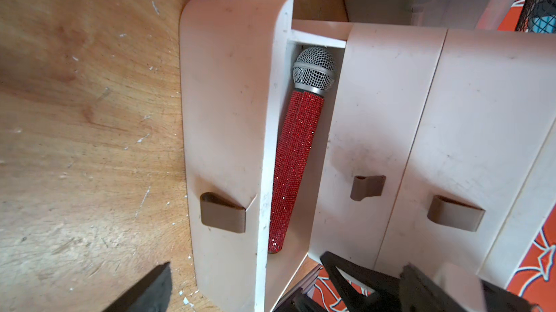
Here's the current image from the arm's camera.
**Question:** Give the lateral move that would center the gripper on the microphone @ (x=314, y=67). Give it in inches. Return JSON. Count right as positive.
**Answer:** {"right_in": 1.3}

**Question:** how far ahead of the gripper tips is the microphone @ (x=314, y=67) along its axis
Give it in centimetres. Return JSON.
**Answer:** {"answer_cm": 18.0}

